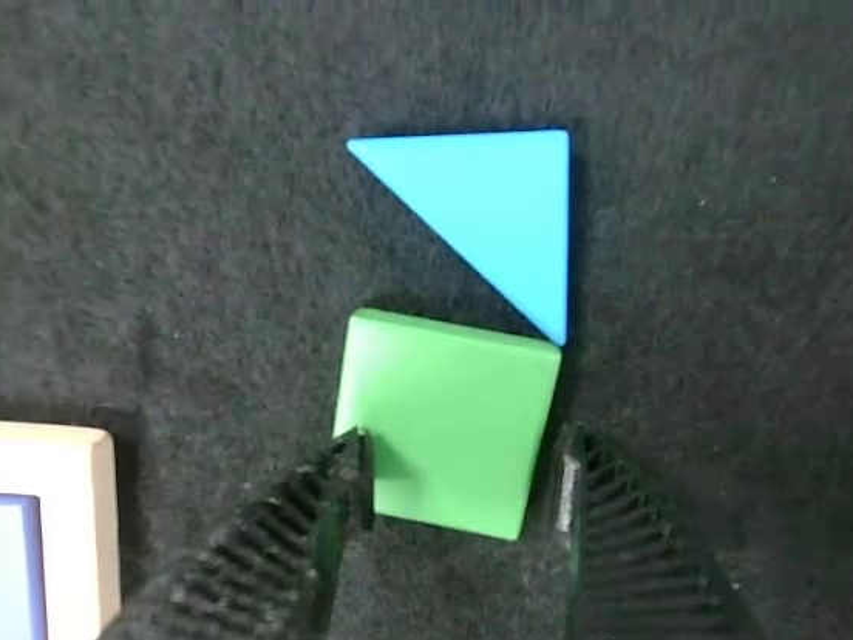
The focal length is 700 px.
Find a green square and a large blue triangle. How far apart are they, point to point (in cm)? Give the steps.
Green square: at (451, 398), depth ≈ 11.8 cm
Large blue triangle: at (493, 192), depth ≈ 11.0 cm
Difference across the image ≈ 3.3 cm
Depth difference = 11.8 − 11.0 = 0.8 cm
Total distance = √(difference across the image² + depth difference²) = √(3.3² + 0.8²) = 3.4 cm
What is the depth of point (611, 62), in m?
0.113
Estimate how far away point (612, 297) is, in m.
0.122
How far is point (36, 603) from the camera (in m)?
0.127
